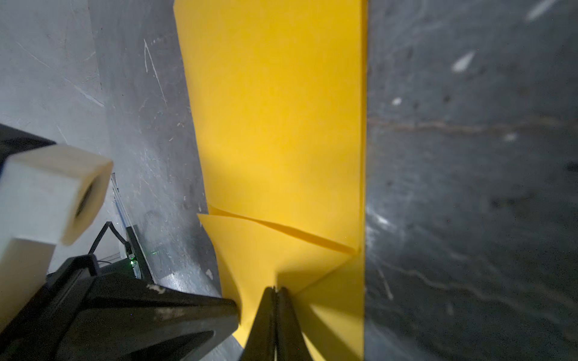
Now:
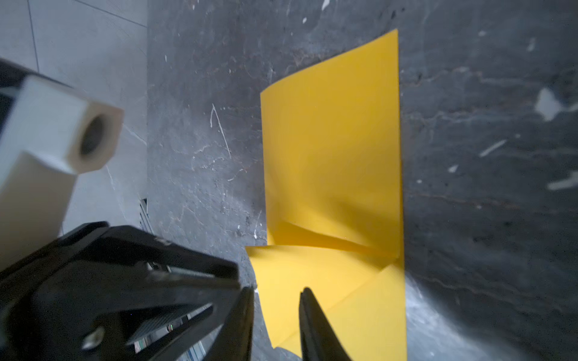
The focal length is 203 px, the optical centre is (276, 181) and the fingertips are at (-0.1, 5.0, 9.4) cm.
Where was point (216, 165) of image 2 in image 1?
[157, 122]
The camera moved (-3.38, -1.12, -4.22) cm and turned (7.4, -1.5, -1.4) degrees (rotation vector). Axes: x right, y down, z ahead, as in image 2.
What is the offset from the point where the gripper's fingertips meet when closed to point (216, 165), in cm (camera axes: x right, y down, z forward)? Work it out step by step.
In image 1: (157, 122)
Lens distortion: small
With the camera's turn undone = (157, 122) rotated by (-7.4, 1.5, 1.4) degrees = (168, 148)
Disparity in x = 168 - 216 = -48 px
Pixels from centre = 168 - 276 = -108 px
Depth = (focal length · move right - pixels from centre · move ahead) / disparity = (203 · (-3.38) - (-108) · (-4.22)) / (-48) = (-686.14 - 455.76) / (-48) = -1141.9 / (-48) = 23.8 cm
Right of the camera = (x - centre x) · depth / focal length = (216 - 276) · 23.8 / 203 = -7.0 cm
Down from the camera = (y - centre y) · depth / focal length = (165 - 181) · 23.8 / 203 = -1.9 cm
From the fingertips = (right, down, depth) - fingertips = (-7.0, -1.9, 23.8) - (-0.1, 5.0, 9.4) = (-6.9, -6.9, 14.4) cm
Would closing now pinch that exact spot? no
